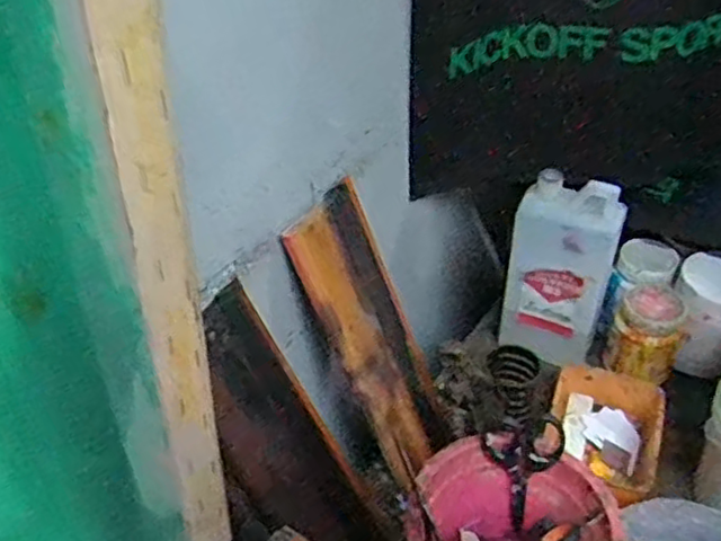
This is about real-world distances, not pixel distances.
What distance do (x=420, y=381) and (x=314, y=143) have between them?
0.770ft

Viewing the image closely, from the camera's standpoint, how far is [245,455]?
0.527 metres

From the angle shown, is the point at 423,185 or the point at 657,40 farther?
the point at 423,185

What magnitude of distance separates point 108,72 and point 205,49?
0.326 metres

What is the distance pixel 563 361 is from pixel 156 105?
63.7 centimetres

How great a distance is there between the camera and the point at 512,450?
0.578 metres

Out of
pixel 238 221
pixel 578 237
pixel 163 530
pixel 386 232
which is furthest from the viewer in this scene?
pixel 386 232

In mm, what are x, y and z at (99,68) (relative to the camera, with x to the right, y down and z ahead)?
(-72, -56, 205)

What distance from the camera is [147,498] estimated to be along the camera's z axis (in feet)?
1.105

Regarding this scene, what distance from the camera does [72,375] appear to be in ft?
0.839

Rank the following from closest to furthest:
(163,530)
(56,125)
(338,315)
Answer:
(56,125) < (163,530) < (338,315)

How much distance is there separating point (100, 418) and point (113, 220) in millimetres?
84

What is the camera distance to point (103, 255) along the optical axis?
0.786 ft

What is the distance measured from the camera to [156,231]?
0.843 ft

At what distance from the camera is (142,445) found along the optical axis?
31.3 centimetres

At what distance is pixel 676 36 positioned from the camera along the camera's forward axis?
0.595 metres

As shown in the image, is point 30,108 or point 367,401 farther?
point 367,401

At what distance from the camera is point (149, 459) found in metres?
0.321

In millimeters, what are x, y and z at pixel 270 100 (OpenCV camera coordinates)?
(-67, -128, 562)

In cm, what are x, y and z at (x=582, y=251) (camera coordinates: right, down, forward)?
(21.0, -1.8, 70.5)

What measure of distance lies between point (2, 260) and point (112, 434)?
4.07 inches

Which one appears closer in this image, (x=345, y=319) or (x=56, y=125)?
(x=56, y=125)

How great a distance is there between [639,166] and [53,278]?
685mm
